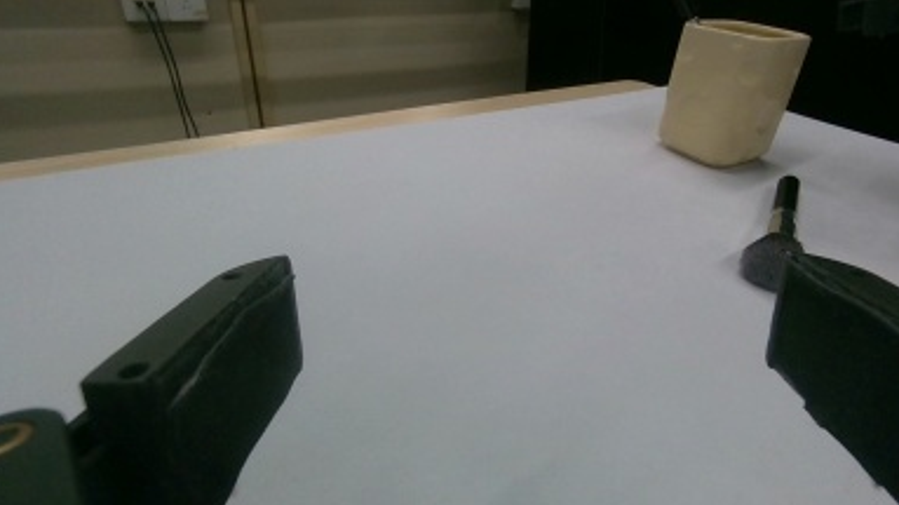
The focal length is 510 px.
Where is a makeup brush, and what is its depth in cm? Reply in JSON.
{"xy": [764, 254], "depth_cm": 29.0}
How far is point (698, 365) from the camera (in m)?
0.236
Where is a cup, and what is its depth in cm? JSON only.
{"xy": [738, 62], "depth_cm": 39.5}
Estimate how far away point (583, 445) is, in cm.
19.5
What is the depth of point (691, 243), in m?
0.331
